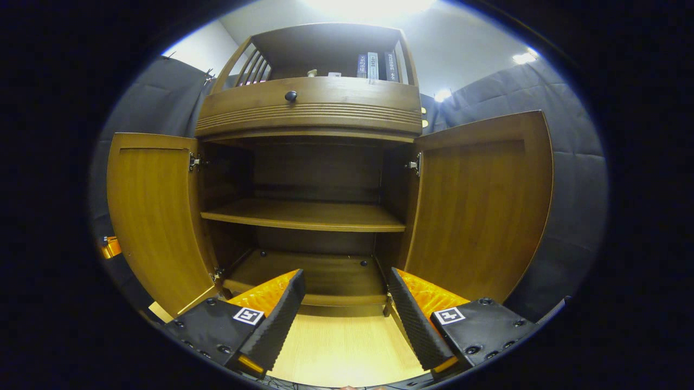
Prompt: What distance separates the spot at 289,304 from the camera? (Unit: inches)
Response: 3.9 in

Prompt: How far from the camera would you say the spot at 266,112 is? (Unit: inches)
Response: 11.8 in

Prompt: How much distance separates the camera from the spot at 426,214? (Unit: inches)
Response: 11.8 in

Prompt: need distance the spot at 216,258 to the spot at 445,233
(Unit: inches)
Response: 24.4 in

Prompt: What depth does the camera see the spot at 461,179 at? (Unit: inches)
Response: 8.1 in

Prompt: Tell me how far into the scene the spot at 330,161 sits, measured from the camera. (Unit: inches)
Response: 26.2 in

